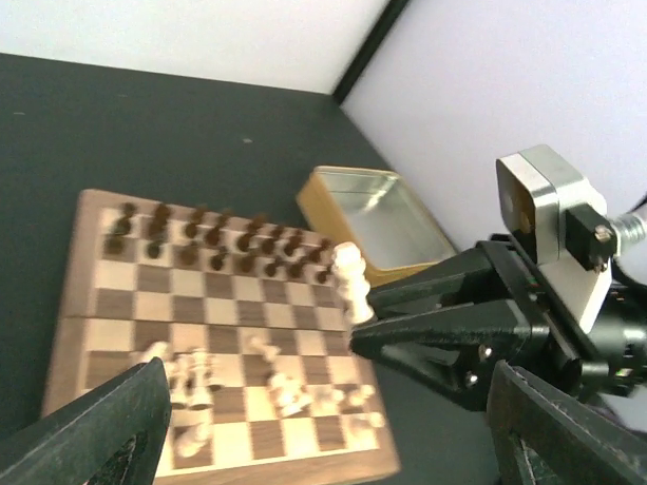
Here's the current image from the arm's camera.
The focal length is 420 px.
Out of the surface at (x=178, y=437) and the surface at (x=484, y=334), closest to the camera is the surface at (x=484, y=334).
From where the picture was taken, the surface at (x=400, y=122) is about 0.86 m away.
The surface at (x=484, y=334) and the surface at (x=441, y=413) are 0.34 m apart.
